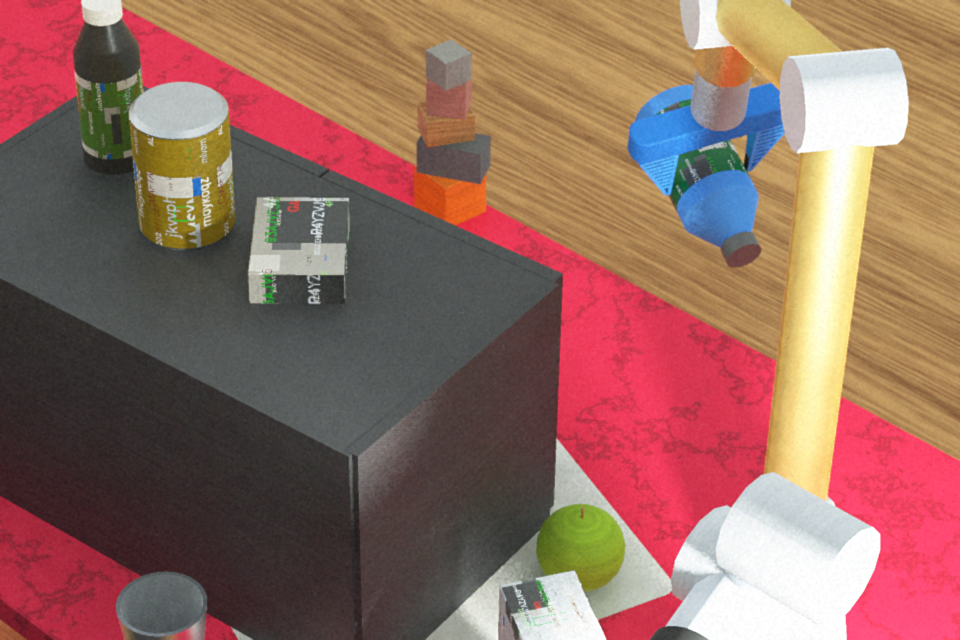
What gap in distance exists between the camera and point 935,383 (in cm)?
313.6

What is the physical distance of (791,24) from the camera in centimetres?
170.8

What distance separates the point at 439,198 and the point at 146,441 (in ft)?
1.771

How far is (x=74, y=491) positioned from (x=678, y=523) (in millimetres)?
485

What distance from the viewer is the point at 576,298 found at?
226.4 cm

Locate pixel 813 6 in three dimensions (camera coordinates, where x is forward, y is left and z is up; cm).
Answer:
(383.6, -51.1, 48.0)

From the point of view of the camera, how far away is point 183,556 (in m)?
1.926

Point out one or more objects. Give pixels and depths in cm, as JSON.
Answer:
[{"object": "bottle", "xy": [711, 189], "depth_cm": 198.5}]

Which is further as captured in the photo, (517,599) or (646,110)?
(646,110)

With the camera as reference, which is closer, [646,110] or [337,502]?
[337,502]

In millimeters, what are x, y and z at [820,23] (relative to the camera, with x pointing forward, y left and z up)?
(3797, -516, 450)

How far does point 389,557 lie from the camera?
1.826m

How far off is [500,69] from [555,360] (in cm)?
180.5

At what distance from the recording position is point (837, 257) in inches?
66.31

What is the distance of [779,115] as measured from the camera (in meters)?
1.958

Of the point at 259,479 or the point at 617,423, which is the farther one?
the point at 617,423

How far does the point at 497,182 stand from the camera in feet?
11.365

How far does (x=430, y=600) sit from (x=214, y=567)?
166mm
